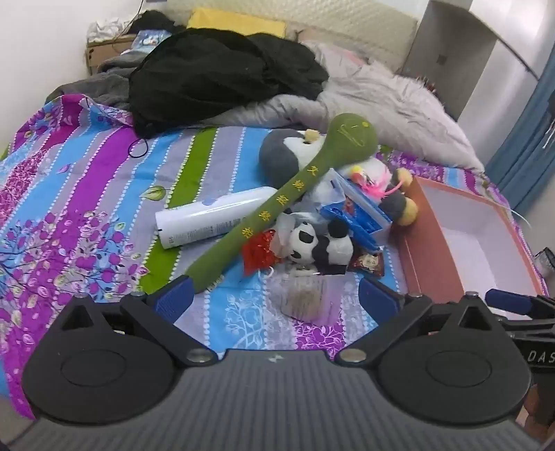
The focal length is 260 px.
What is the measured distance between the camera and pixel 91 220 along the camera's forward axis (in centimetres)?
34.1

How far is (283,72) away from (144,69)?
37.3cm

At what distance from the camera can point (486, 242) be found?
505 mm

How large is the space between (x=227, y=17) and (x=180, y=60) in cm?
112.3

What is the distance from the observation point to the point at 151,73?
50.0 cm

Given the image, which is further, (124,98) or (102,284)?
(124,98)

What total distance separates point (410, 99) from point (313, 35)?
0.99 m

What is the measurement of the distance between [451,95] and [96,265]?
2.33 metres

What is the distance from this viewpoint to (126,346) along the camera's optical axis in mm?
57

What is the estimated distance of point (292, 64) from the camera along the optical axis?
2.235 ft

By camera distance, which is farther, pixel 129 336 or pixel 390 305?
pixel 390 305

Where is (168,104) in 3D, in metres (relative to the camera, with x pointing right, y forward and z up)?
(-0.249, 0.518, 0.262)

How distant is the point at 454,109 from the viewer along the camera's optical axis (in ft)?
5.12

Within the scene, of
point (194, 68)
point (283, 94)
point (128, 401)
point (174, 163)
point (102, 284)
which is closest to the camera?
point (128, 401)

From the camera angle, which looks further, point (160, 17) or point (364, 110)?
point (160, 17)

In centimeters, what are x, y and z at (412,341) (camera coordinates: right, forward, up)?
(3.9, 6.0, -3.5)

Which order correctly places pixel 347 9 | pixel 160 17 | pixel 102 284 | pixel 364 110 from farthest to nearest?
1. pixel 347 9
2. pixel 160 17
3. pixel 364 110
4. pixel 102 284

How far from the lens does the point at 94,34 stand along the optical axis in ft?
3.29

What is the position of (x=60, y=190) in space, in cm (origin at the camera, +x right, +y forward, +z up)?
(-39.9, 35.3, 5.1)

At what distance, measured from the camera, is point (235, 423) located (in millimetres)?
38

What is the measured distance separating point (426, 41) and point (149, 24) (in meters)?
2.06

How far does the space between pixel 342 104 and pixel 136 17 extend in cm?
143.5

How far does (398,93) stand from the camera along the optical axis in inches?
39.59
